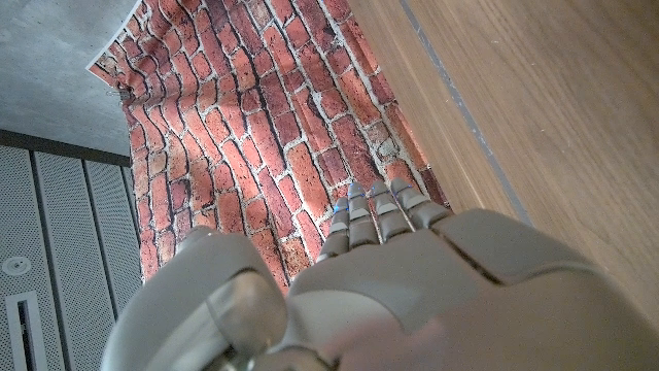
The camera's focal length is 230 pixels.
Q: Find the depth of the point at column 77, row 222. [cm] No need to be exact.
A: About 115cm.
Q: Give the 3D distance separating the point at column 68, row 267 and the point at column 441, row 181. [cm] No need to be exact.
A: About 158cm.
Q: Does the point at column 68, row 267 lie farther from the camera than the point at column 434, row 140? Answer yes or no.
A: Yes.
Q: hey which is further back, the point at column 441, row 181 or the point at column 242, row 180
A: The point at column 242, row 180.
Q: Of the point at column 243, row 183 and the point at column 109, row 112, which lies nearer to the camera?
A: The point at column 243, row 183.
